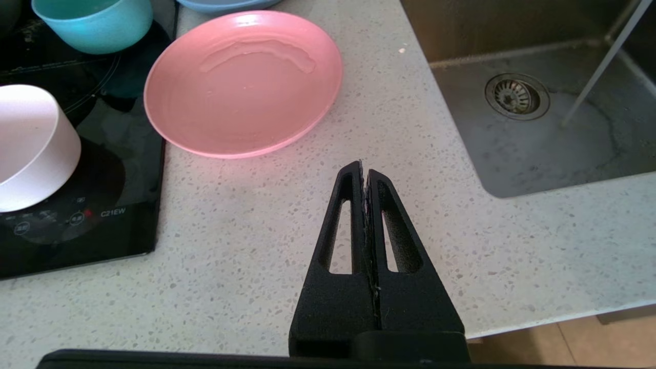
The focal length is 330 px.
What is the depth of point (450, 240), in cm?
27.3
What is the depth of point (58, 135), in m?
0.30
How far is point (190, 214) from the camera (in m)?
0.30
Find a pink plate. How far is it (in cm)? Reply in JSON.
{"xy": [244, 82], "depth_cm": 37.2}
